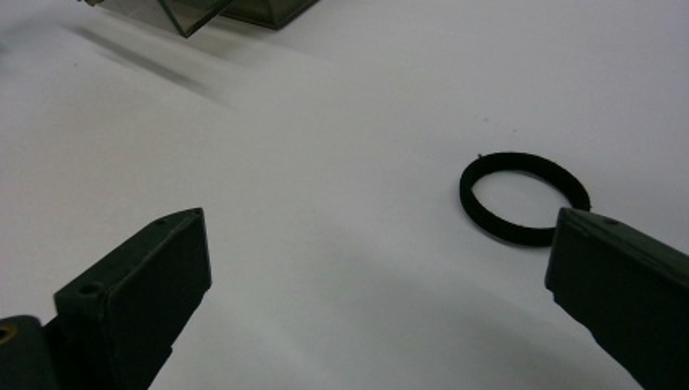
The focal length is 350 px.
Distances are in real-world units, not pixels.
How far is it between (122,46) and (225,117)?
0.17 m

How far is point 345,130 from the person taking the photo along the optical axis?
7.54 inches

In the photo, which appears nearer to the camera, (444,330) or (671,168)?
(444,330)

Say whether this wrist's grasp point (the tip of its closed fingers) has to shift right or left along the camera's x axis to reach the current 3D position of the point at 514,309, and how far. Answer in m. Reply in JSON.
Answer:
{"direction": "right", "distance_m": 0.050}

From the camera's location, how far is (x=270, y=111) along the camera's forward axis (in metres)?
0.21

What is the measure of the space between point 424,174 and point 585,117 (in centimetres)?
8.3

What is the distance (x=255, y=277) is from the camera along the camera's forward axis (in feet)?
0.48

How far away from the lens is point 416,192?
0.16 m

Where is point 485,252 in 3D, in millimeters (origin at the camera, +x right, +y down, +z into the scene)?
(54, 22, 136)

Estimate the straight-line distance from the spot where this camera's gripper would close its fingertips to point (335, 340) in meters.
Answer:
0.05

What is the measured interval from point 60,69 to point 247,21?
6.72 inches

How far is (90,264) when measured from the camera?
6.60 inches

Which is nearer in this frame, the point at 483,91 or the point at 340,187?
the point at 340,187

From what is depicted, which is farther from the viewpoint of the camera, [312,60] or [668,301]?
[312,60]

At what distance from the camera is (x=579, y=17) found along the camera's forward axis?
0.707 feet

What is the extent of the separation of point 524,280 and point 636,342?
61 mm

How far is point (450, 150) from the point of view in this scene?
0.558ft

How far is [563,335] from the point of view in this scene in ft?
0.37

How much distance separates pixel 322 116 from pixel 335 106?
0.01 meters

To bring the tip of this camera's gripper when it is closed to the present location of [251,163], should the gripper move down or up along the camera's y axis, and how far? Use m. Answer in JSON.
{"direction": "up", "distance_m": 0.023}

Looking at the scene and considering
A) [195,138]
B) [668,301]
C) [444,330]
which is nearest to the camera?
[668,301]

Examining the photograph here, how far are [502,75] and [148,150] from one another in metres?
0.21

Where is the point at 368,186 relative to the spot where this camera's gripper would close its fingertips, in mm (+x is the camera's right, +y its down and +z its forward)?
(2, -11, 53)

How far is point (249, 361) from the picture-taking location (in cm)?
12.7

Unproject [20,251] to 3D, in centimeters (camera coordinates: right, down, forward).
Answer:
(-16.7, 2.9, 18.1)

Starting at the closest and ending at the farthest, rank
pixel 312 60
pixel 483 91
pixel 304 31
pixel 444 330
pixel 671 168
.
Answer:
pixel 444 330 < pixel 671 168 < pixel 483 91 < pixel 312 60 < pixel 304 31

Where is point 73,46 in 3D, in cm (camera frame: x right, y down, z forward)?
(-25.3, -13.9, 32.9)
